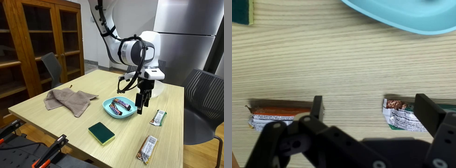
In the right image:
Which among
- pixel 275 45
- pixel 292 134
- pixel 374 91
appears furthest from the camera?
pixel 374 91

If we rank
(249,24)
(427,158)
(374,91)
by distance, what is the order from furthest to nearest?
(374,91) → (249,24) → (427,158)

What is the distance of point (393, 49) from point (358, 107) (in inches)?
4.02

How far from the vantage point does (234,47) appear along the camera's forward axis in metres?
0.236

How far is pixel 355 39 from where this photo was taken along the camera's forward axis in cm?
22.2

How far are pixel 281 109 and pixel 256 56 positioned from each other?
8.8 cm

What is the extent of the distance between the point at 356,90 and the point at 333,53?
0.066m

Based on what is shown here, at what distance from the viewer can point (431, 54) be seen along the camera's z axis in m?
0.226

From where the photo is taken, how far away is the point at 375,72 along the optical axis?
241mm

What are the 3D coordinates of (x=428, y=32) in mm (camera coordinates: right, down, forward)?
(89, -55, 184)

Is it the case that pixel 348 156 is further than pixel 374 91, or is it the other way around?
pixel 374 91

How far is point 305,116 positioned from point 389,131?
0.203 m

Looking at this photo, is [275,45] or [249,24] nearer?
[249,24]

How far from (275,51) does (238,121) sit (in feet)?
0.509

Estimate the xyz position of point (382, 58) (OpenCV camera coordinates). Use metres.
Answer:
(0.051, -0.035, 0.231)

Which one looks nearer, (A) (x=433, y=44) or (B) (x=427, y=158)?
(B) (x=427, y=158)

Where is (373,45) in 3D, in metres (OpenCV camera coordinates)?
(0.039, -0.051, 0.224)

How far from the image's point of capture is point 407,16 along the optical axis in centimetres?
20.2

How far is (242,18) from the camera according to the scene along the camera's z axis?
20.1 cm

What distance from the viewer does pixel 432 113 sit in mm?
130

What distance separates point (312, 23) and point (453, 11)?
0.164m

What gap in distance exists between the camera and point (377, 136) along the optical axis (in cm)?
29.1

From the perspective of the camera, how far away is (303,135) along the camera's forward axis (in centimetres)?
10.5
